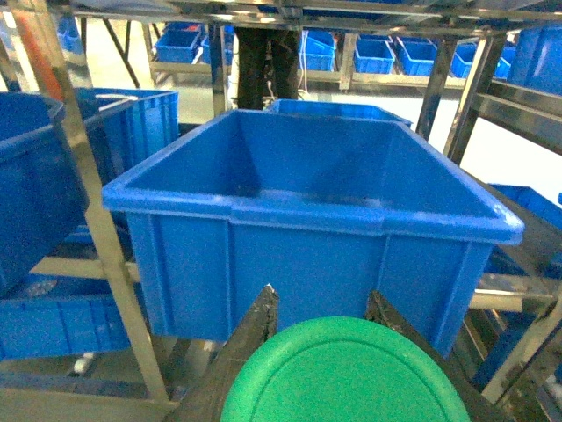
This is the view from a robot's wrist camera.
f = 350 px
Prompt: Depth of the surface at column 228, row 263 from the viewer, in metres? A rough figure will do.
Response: 0.31

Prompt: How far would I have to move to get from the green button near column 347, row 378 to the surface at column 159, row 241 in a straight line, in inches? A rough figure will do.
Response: 11

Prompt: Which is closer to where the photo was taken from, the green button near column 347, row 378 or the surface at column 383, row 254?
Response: green button near column 347, row 378

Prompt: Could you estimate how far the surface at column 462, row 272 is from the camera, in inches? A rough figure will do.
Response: 12

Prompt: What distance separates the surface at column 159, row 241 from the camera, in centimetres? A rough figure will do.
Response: 32

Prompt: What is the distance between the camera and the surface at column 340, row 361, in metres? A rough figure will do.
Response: 0.07

